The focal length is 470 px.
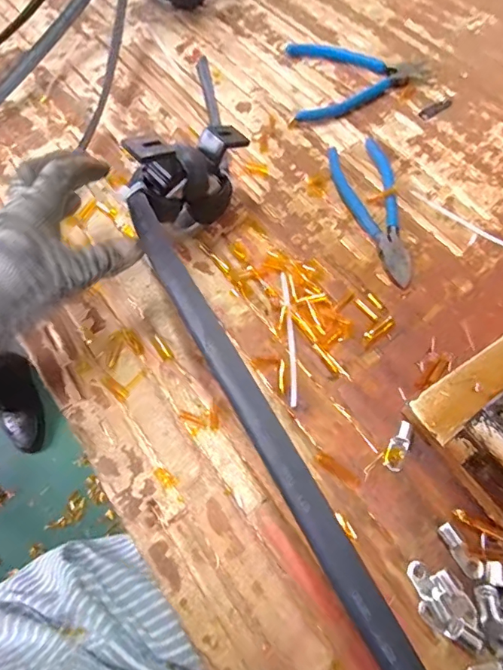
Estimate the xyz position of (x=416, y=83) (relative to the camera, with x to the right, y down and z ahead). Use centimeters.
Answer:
(16.4, -25.0, 46.2)

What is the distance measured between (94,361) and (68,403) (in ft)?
0.115

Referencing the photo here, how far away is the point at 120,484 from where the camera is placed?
0.304 m

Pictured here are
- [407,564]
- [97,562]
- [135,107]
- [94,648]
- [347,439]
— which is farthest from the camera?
[135,107]

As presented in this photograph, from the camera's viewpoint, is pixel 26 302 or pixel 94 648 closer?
pixel 26 302

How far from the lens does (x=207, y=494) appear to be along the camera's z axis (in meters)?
0.298

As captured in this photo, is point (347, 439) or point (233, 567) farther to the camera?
point (347, 439)

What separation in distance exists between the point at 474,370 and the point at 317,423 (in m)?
0.110

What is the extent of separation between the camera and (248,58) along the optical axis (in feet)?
1.653

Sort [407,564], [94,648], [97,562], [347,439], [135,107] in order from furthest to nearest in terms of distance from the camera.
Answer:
[135,107] > [97,562] > [94,648] > [347,439] > [407,564]

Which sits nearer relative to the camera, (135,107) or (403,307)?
(403,307)

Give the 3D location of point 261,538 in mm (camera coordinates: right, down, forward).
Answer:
(6, 125, 285)

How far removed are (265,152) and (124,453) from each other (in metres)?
0.296

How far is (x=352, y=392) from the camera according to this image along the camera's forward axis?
32.7 centimetres

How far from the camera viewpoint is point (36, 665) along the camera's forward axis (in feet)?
1.041

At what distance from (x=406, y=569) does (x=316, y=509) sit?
98 mm

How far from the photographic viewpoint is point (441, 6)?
52.5 centimetres

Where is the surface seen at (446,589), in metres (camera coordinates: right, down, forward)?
(0.109, 0.141, 0.259)

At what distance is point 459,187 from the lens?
0.405m

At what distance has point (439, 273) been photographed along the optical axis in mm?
365

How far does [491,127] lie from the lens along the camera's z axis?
0.432 m

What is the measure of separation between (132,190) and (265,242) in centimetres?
11.4

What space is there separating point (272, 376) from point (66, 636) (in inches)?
9.91
